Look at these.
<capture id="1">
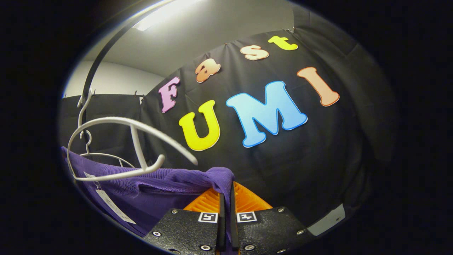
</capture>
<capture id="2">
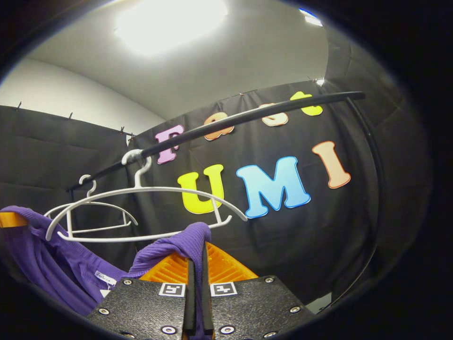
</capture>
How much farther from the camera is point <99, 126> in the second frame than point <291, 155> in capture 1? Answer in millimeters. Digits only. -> 470
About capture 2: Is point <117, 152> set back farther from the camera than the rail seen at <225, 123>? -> yes
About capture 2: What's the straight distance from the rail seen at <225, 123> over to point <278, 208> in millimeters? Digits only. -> 675
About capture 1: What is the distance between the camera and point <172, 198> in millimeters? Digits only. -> 131
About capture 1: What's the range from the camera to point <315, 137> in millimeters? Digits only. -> 462
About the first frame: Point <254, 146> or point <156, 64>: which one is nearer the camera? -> point <254, 146>
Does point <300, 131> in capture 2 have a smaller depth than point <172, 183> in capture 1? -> no
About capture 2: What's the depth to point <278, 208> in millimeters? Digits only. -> 750
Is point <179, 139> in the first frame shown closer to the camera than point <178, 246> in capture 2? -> no
